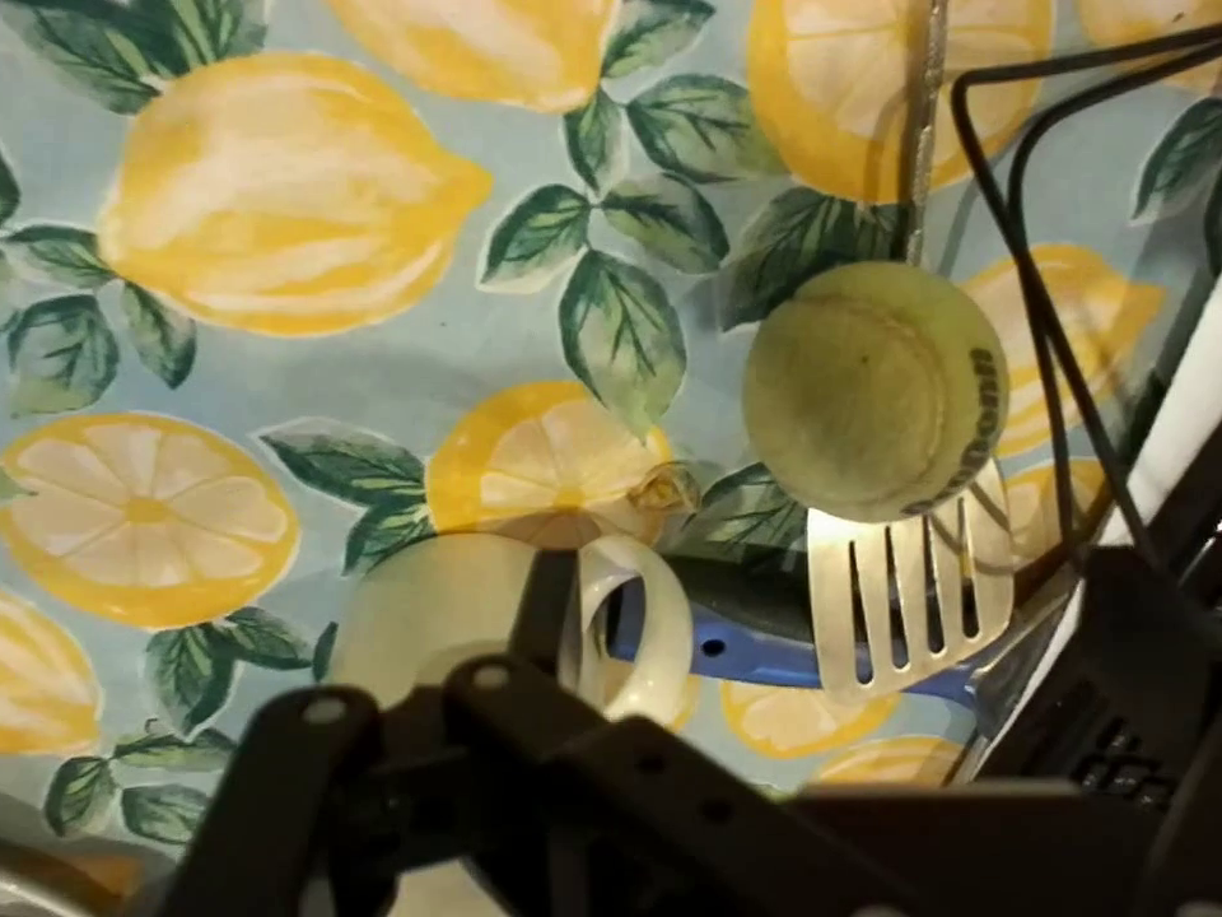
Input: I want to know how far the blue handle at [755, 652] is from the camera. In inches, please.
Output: 11.2 in
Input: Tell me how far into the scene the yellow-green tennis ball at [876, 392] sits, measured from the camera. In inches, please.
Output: 8.2 in
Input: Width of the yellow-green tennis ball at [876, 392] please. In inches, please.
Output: 2.4 in
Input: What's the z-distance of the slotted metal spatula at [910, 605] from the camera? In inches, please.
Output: 11.5 in
